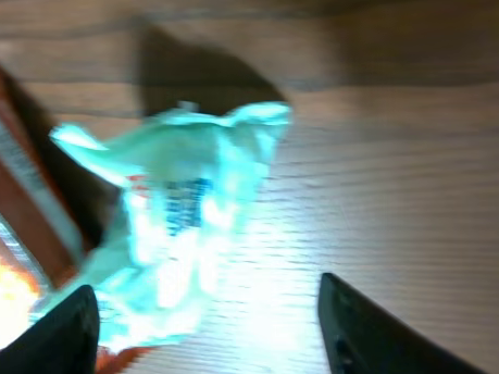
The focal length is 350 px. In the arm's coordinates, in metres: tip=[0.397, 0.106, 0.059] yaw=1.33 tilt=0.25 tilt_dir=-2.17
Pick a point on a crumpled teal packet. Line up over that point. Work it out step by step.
Crumpled teal packet: pixel (181, 220)
Going straight down, the gripper lands at: (221, 242)
Offset right in the image ~ -0.014 m
Offset up in the image ~ 0.010 m
Image right, in the arm's axes = (cos(yaw), sin(yaw)) = (cos(1.33), sin(1.33)) = (0.238, 0.971)
Image up, in the arm's axes = (-sin(yaw), cos(yaw)) = (-0.971, 0.238)
Move = offset right * image right + offset up * image up = -0.014 * (0.238, 0.971) + 0.010 * (-0.971, 0.238) = (-0.013, -0.011) m
Goal = tip + move = (0.397, 0.106) + (-0.013, -0.011) = (0.384, 0.095) m
Distance to move = sqrt((-0.013)**2 + (-0.011)**2) = 0.017 m
Already lined up (within 0.02 m)? 0.017 < 0.02, so yes
